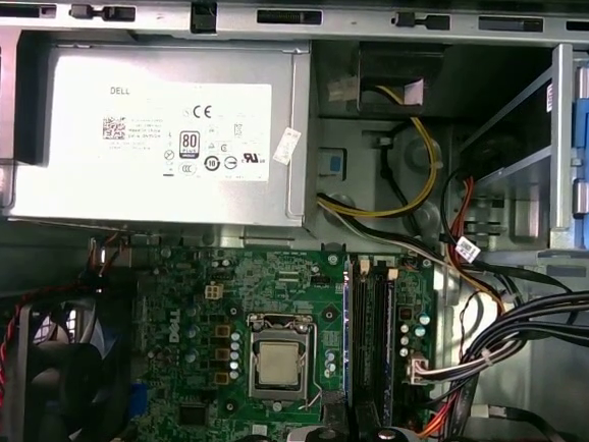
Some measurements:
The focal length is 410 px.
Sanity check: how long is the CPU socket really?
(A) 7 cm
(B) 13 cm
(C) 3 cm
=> (A)
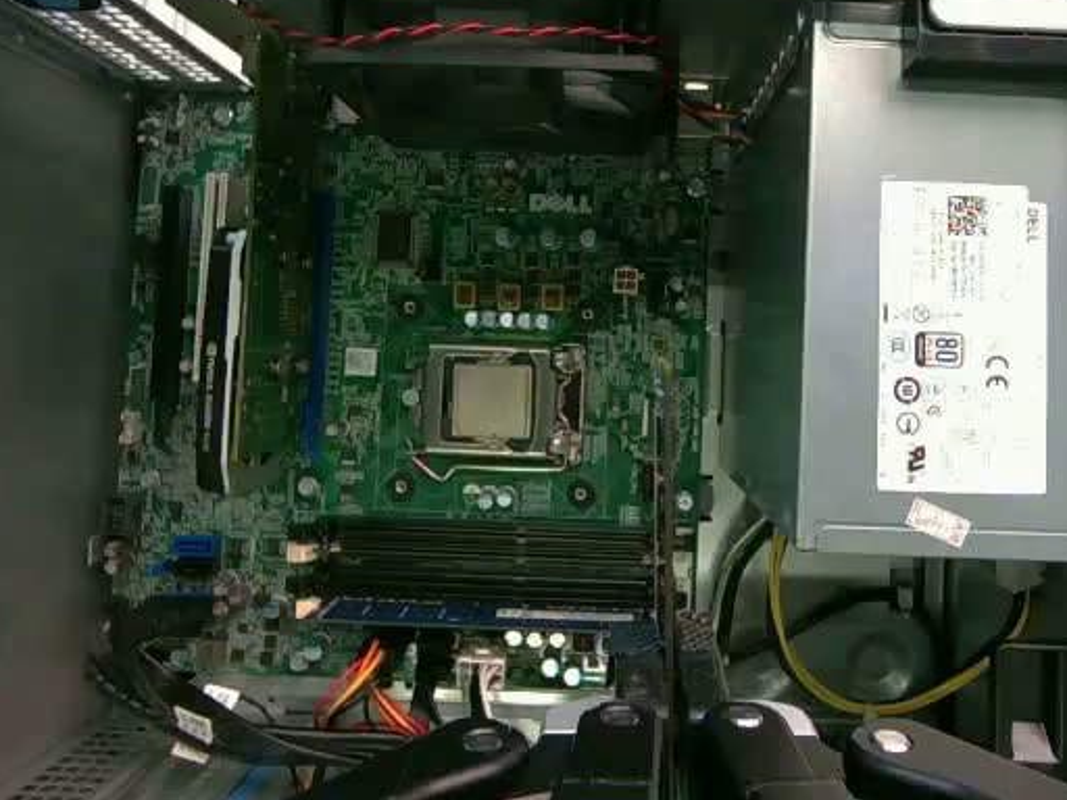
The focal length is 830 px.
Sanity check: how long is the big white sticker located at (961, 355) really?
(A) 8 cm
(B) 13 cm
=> (A)
